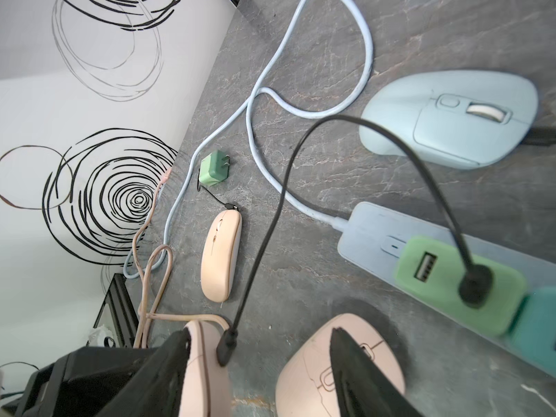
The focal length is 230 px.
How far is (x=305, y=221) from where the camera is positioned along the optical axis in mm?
248

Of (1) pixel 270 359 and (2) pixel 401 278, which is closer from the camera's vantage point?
(2) pixel 401 278

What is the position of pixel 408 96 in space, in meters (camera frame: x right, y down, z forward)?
(0.094, -0.076, 0.178)

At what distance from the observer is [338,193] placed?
232 millimetres

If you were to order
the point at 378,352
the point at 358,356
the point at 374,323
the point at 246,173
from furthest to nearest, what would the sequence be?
the point at 246,173, the point at 374,323, the point at 378,352, the point at 358,356

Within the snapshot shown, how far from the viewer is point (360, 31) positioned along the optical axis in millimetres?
273

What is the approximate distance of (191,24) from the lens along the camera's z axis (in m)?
0.54

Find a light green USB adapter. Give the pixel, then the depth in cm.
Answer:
(438, 271), 10.6 cm

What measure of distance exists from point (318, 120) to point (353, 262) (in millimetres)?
166

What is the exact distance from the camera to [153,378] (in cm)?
6.5

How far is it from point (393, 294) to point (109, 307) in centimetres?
60.7

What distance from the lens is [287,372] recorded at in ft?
0.59

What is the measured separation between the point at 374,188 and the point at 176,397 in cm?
19.4

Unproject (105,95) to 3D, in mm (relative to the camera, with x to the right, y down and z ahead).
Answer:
(-365, -223, 460)

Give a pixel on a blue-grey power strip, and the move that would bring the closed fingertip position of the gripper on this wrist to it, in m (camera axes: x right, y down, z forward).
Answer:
(366, 231), offset (0.071, -0.035, 0.082)

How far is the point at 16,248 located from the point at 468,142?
700 mm

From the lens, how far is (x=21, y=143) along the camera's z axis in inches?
15.47

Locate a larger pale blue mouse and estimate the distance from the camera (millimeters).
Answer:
(448,115), 161 millimeters

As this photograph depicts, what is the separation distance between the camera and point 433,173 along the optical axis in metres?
0.19

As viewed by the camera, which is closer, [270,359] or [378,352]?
[378,352]
